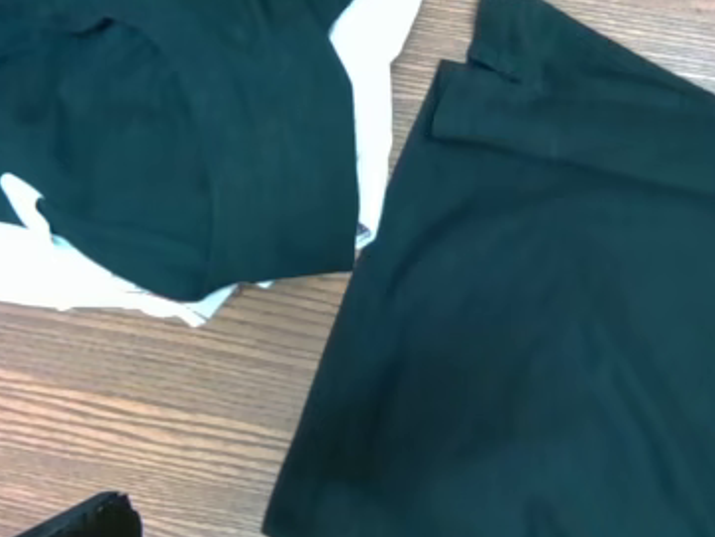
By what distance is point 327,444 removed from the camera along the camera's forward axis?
0.391 metres

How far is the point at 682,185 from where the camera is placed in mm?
364

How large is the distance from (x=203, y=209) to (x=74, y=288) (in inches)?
3.48

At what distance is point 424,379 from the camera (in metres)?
0.384

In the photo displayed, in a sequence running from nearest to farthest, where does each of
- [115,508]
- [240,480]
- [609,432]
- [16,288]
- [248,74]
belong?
[115,508], [248,74], [16,288], [609,432], [240,480]

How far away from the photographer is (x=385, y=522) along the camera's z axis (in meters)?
0.383

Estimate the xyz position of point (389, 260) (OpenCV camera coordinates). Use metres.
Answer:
(0.020, -0.005, 0.391)

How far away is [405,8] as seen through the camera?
1.142 feet

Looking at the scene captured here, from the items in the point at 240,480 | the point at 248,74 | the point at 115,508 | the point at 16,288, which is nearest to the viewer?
the point at 115,508

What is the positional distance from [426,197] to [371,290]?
6.5 centimetres

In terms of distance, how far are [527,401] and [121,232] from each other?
23.7 cm

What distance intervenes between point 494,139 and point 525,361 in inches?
5.31

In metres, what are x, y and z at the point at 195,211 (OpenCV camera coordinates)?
(-0.066, -0.023, 0.279)

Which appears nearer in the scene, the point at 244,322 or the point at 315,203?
the point at 315,203

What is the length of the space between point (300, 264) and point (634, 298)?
0.678 ft

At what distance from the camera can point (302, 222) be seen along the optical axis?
28.3 centimetres

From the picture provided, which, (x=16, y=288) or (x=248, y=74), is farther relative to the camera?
(x=16, y=288)

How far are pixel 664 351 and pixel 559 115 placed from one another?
15.5cm

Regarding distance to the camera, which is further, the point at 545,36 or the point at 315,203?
the point at 545,36

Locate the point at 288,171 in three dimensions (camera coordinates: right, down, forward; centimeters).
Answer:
(-2.8, -4.0, 28.0)

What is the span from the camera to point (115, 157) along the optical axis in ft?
0.930

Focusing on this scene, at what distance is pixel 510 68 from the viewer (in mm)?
384

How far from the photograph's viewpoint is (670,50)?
14.67 inches
